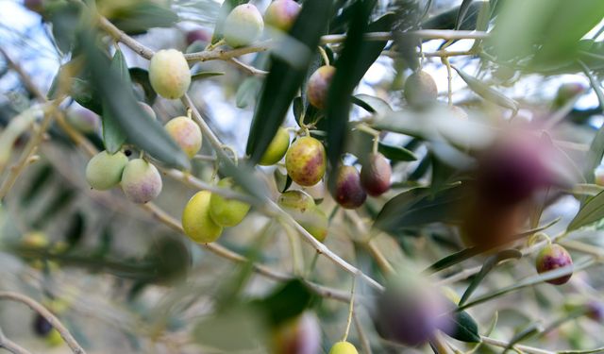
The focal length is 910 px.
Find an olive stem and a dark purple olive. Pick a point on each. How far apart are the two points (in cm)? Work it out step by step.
Olive stem: at (350, 309), depth ≈ 35.0 cm
Dark purple olive: at (411, 314), depth ≈ 24.8 cm
Difference across the image ≈ 1.7 cm
Depth difference = 35.0 - 24.8 = 10.2 cm
Straight-line distance = sqrt(difference across the image^2 + depth difference^2) = sqrt(1.7^2 + 10.2^2) = 10.3 cm
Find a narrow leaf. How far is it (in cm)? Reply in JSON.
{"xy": [487, 92], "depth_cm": 35.4}
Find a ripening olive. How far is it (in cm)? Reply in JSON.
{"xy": [200, 219], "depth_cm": 35.0}
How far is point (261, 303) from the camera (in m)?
0.249
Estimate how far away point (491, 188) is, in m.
0.223
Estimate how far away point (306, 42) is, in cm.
26.4
